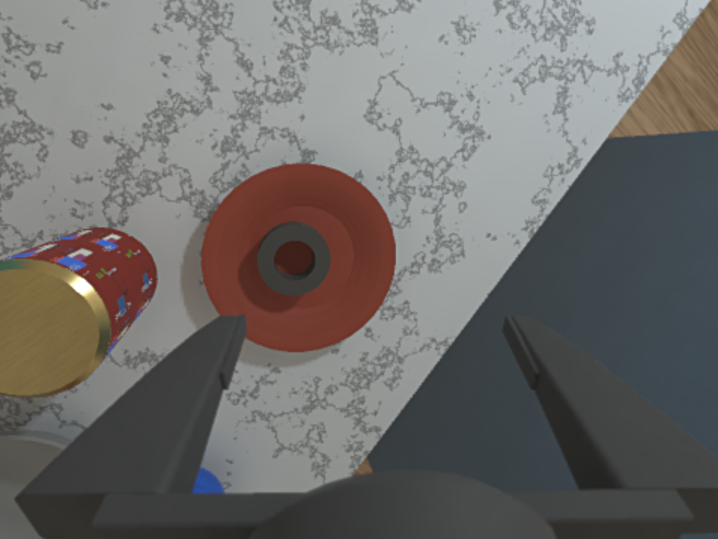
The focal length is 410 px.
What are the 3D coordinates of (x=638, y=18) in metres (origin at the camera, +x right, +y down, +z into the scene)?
(0.253, -0.228, 0.353)

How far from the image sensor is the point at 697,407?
512 mm

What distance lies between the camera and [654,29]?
1.177 ft

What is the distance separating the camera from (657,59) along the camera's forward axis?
1.205 feet

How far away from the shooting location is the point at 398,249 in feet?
1.17

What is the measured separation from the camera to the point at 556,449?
2.056 ft

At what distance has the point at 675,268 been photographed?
24.65 inches

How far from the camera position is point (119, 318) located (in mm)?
229

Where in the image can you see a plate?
[345,234]

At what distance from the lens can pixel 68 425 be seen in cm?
32.9

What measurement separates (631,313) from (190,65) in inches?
27.20

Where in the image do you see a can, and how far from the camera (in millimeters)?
(47, 312), 203 millimeters

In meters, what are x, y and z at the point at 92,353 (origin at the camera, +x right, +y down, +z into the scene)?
(-0.137, 0.042, 0.213)
